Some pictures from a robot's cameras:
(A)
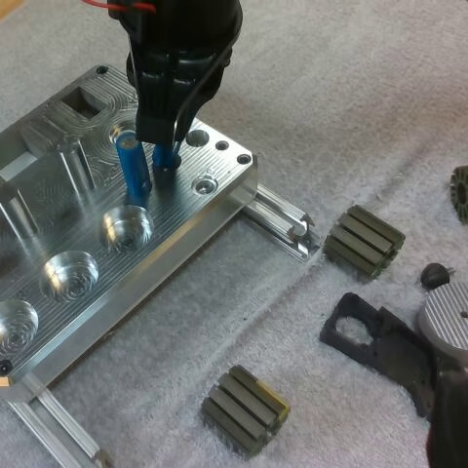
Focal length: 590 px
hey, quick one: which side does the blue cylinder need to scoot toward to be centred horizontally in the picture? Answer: Right
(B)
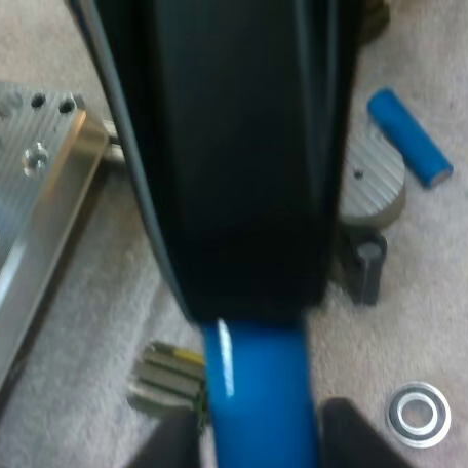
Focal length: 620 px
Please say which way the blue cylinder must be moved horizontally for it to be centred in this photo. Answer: Left
